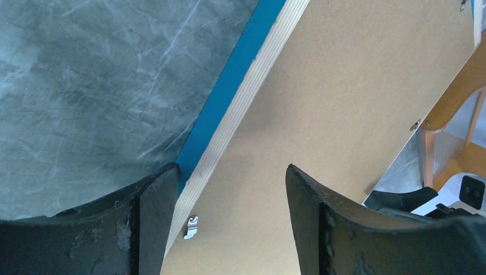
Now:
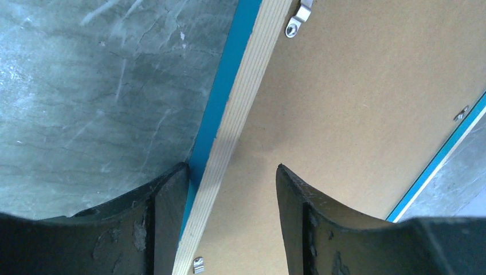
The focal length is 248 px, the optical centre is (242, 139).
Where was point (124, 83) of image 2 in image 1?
hidden
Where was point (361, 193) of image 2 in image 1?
hidden
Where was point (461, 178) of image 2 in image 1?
hidden
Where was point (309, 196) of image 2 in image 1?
on the gripper
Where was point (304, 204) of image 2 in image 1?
on the gripper
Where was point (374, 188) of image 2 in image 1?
hidden
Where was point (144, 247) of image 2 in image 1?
on the gripper
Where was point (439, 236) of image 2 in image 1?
on the gripper
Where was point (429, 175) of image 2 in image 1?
hidden
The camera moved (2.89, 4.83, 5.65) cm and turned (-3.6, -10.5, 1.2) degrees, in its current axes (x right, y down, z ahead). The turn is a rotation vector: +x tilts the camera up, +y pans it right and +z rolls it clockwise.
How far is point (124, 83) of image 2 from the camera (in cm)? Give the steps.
In image 1: hidden, so can't triangulate
Depth ~ 11.4 cm
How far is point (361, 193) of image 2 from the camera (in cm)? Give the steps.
In image 1: hidden, so can't triangulate
Depth ~ 26.7 cm
